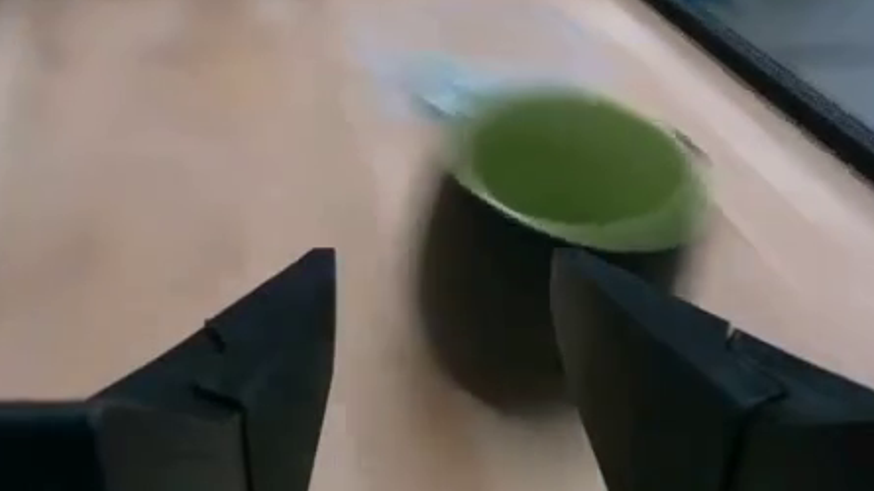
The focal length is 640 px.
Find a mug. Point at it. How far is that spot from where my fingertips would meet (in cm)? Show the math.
Where the fingertips would meet: at (440, 273), depth ~ 10.9 cm
Mug: at (570, 173), depth ~ 24.1 cm
Forward = object depth - fingertip depth = 24.1 - 10.9 = 13.2 cm
Right of the fingertips ~ 6.2 cm
Down from the fingertips ~ -1.5 cm
Distance = sqrt(forward**2 + right**2 + down**2) = sqrt(13.2**2 + 6.2**2 + (-1.5)**2) = 14.7 cm
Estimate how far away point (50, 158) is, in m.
0.348
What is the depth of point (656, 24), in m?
0.539
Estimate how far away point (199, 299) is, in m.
0.282
